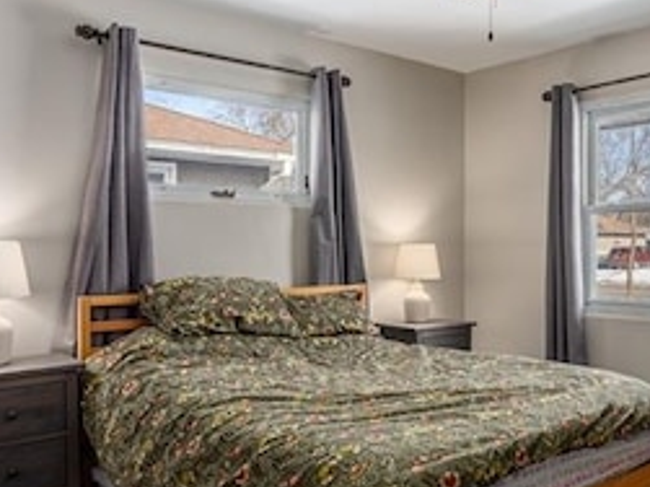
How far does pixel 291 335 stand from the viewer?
362cm

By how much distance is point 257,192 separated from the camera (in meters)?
4.36

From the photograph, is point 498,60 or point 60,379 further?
point 498,60

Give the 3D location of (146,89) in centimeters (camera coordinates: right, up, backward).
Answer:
(-89, 81, -408)

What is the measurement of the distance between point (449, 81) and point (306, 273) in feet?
6.07

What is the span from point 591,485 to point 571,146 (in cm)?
257

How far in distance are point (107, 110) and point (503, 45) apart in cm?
243

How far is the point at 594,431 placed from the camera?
225 centimetres

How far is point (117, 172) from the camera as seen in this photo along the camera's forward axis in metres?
3.73

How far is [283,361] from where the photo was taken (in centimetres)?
324

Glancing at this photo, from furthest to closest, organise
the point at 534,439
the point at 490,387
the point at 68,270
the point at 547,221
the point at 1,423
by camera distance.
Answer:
1. the point at 547,221
2. the point at 68,270
3. the point at 1,423
4. the point at 490,387
5. the point at 534,439

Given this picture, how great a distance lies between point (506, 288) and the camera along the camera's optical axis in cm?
492

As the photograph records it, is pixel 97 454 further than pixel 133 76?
No

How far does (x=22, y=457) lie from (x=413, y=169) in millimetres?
2927

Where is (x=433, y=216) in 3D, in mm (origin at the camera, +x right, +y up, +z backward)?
(812, 190, -5081)

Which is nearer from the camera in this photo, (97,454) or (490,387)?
(490,387)

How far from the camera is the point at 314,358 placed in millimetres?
3347

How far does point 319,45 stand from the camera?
4.60 metres

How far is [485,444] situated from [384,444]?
11.5 inches

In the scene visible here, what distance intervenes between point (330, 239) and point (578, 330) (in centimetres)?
165

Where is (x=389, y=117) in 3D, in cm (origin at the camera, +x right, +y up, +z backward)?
(48, 85, -489)

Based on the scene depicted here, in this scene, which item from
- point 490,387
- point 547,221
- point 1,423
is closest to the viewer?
point 490,387

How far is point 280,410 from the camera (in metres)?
2.36
